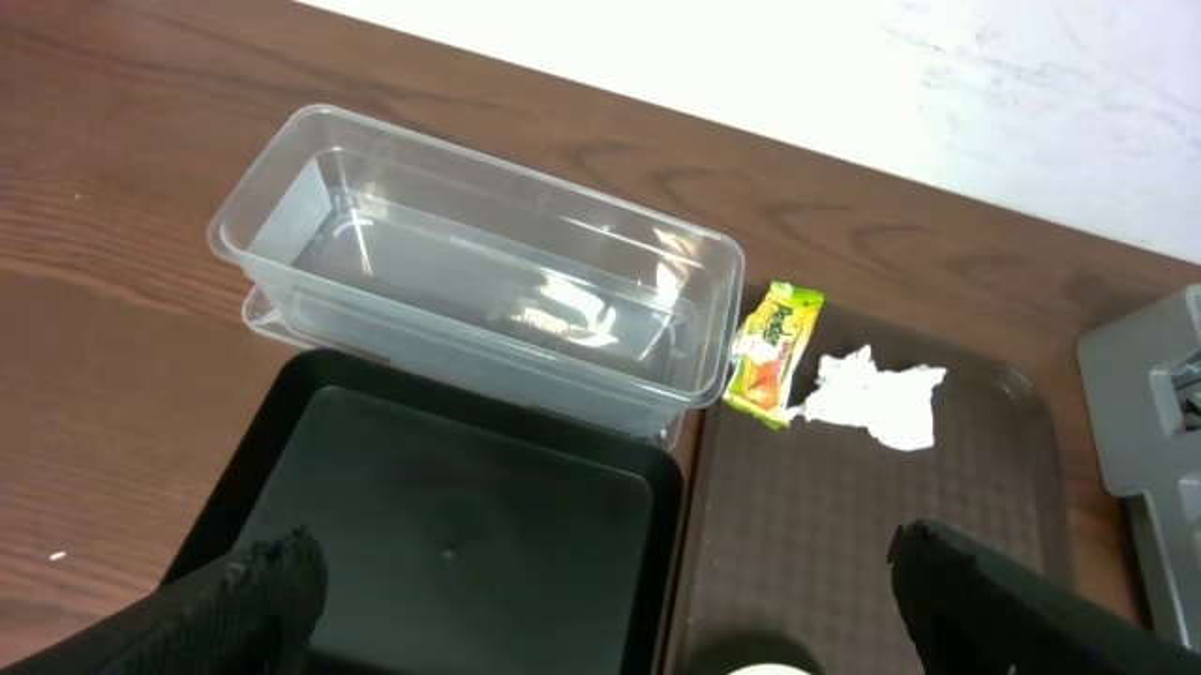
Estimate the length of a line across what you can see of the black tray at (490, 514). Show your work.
Physical span ≈ 27.5 cm
Edges: (221, 480), (661, 612)
Span in pixels = √((661 − 221)² + (612 − 480)²) = 459 px
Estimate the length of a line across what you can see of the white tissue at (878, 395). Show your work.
Physical span ≈ 9.5 cm
Edges: (817, 377), (932, 412)
Span in pixels = √((932 − 817)² + (412 − 377)²) = 120 px
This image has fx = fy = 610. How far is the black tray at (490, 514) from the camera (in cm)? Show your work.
Distance = focal length × physical span / span in pixels = 610 × 27.5 / 459 = 36.5 cm
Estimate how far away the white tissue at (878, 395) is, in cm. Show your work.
Distance = focal length × physical span / span in pixels = 610 × 9.5 / 120 = 48.3 cm
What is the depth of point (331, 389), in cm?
41.7
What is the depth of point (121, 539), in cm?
35.8
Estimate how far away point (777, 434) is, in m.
0.472
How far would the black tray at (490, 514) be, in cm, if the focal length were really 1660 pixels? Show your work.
Distance = focal length × physical span / span in pixels = 1660 × 27.5 / 459 = 99.5 cm
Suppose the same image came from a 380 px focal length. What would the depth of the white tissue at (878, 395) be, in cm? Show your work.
Distance = focal length × physical span / span in pixels = 380 × 9.5 / 120 = 30.1 cm
